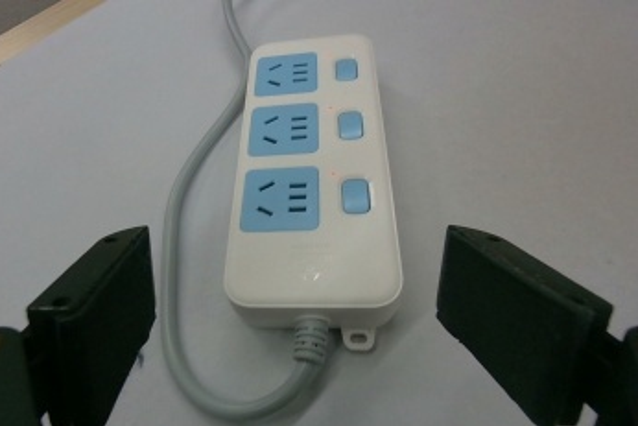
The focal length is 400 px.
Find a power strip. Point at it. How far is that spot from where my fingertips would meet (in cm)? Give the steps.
Where the fingertips would meet: at (299, 248), depth ≈ 11.4 cm
Power strip: at (312, 262), depth ≈ 16.3 cm
Ahead = object depth - fingertip depth = 16.3 - 11.4 = 4.9 cm
Right of the fingertips ≈ 0.9 cm
Down from the fingertips ≈ 0.9 cm
Straight-line distance = sqrt(ahead^2 + right^2 + down^2) = sqrt(4.9^2 + 0.9^2 + 0.9^2) = 5.1 cm
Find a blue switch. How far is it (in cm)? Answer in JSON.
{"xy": [356, 201], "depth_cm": 17.4}
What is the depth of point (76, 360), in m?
0.068
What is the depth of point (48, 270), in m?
0.216
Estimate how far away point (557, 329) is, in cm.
6.6
